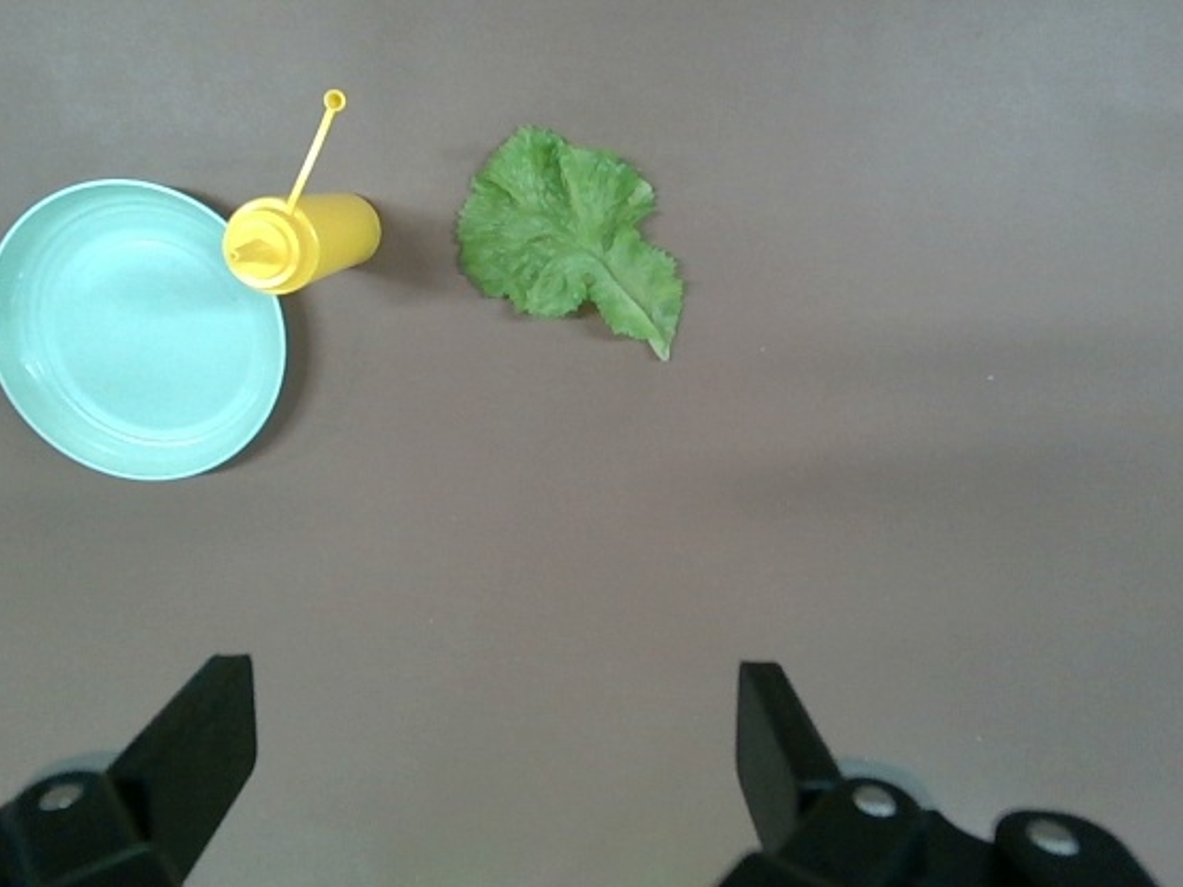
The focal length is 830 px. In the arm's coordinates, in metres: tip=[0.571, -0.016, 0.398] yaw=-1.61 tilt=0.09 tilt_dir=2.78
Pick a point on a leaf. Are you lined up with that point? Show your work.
Leaf: at (548, 242)
Where the gripper would land: (551, 348)
Error right in the image ≈ 0.000 m
Error up in the image ≈ 0.071 m
Image right, in the arm's axes = (cos(yaw), sin(yaw)) = (cos(-1.61), sin(-1.61)) = (-0.039, -0.999)
Image up, in the arm's axes = (-sin(yaw), cos(yaw)) = (0.999, -0.039)
Move = error right × image right + error up × image up = 0.000 × (-0.039, -0.999) + 0.071 × (0.999, -0.039) = (0.071, -0.003) m
Target = tip + move = (0.571, -0.016) + (0.071, -0.003) = (0.642, -0.019) m
Distance to move = √(0.071² + (-0.003)²) = 0.071 m
Lined up (within 0.02 m)? 0.071 ≥ 0.02, so no
